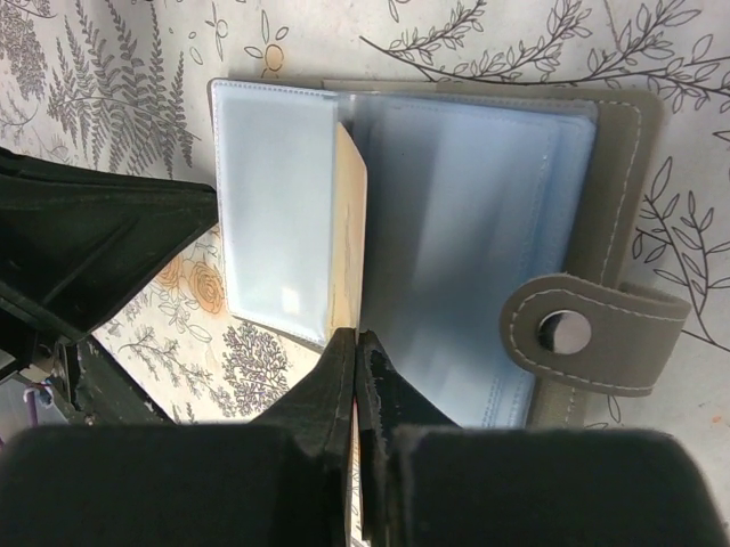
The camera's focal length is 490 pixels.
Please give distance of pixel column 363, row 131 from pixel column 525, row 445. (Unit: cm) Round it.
The distance is about 13 centimetres.
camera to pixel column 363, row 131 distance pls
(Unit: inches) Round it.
6 inches.
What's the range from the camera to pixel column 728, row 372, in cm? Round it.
Looks like 12 centimetres.
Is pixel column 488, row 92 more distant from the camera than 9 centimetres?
Yes.
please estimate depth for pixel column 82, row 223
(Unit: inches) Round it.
Depth: 8 inches.
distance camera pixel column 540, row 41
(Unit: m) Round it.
Its depth is about 0.12 metres.
